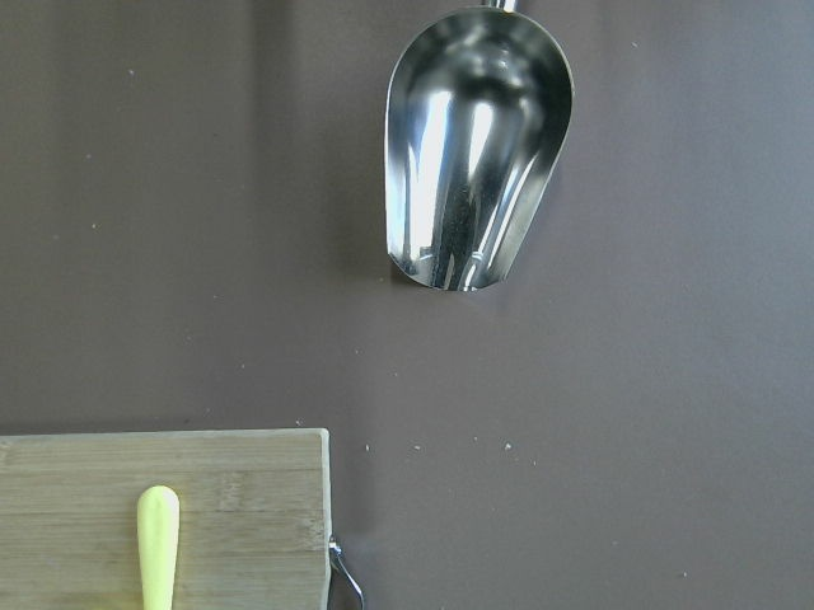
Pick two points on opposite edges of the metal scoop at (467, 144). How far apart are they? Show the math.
Real size ≈ 9.3 cm
Endpoints: (386, 135), (558, 155)
Size in the image = √((558 − 386)² + (155 − 135)²) = 173 px
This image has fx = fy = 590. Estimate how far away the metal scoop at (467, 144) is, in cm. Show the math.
Depth = focal length × real size / size in the image = 590 × 9.3 / 173 = 31.7 cm
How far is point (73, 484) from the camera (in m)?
0.331
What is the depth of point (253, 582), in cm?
32.6
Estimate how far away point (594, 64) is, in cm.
35.0
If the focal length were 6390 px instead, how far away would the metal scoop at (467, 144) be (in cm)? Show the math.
Depth = focal length × real size / size in the image = 6390 × 9.3 / 173 = 343.5 cm
